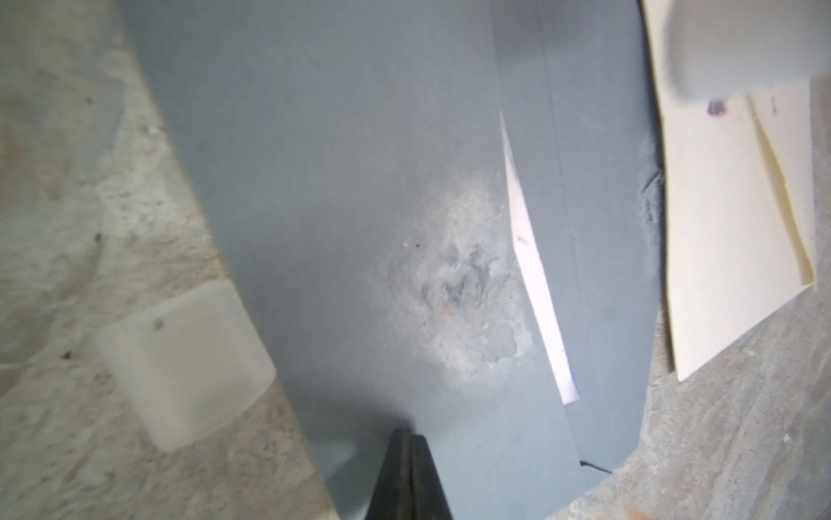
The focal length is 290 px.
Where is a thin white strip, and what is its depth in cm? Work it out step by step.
Pixel: (526, 251)
Edge pixels: (506, 174), (569, 403)
Size in pixels = sqrt((569 - 506)**2 + (403 - 174)**2) = 238 px
True size ~ 8.6 cm
Distance from the camera = focal length * true size / size in pixels = 290 * 8.6 / 238 = 10.5 cm
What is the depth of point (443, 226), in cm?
8.8
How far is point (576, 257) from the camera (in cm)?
10.3
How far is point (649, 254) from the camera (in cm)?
11.5
